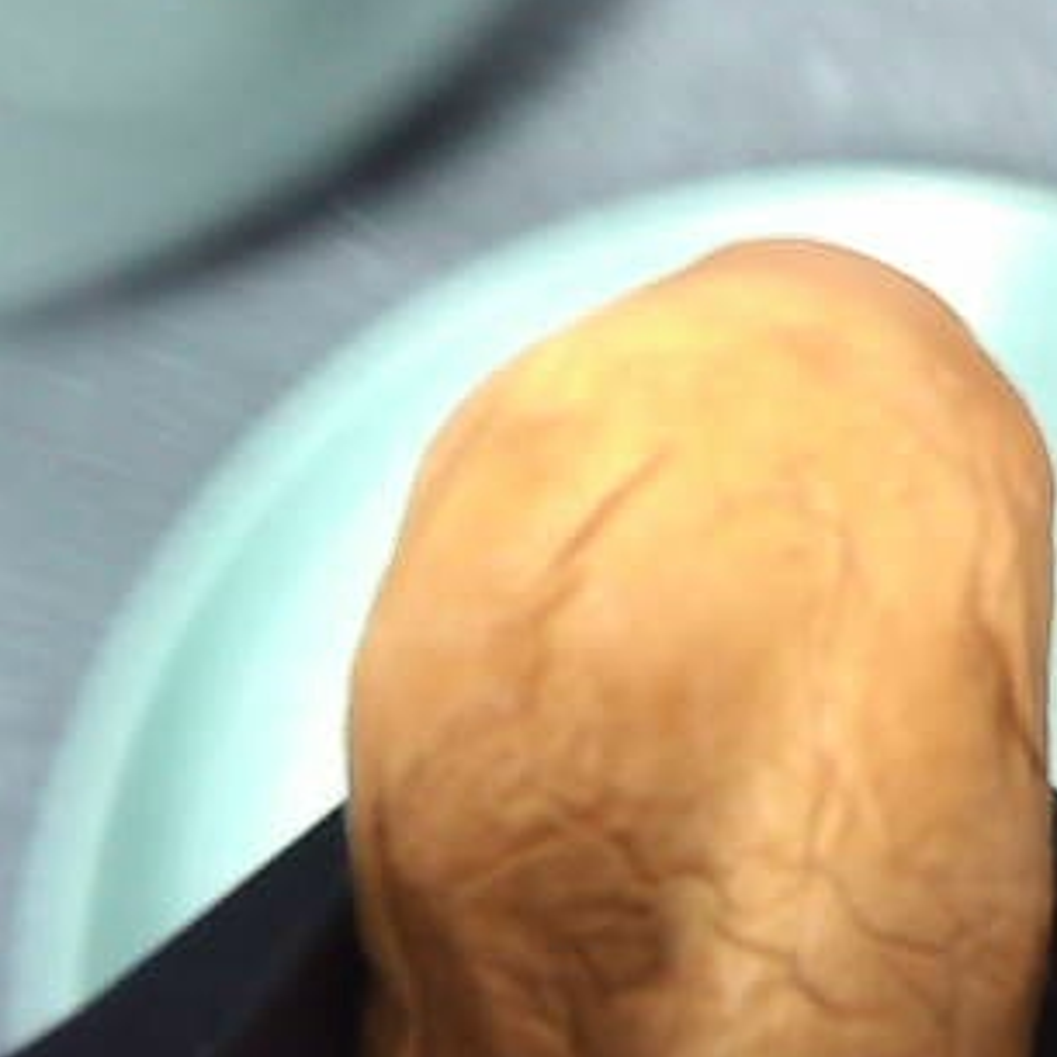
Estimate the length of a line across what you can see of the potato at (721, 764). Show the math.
Real size ≈ 4.5 cm
Edge pixels: (351, 764), (1044, 764)
Size in the image = 1044 - 351 = 693 px
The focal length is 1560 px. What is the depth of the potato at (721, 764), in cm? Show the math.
Distance from the camera = focal length × real size / size in the image = 1560 × 4.5 / 693 = 10.1 cm
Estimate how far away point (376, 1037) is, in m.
0.10
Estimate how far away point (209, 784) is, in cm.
21.6
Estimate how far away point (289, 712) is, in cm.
22.1
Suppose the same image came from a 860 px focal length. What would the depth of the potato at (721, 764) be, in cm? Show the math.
Distance from the camera = focal length × real size / size in the image = 860 × 4.5 / 693 = 5.6 cm
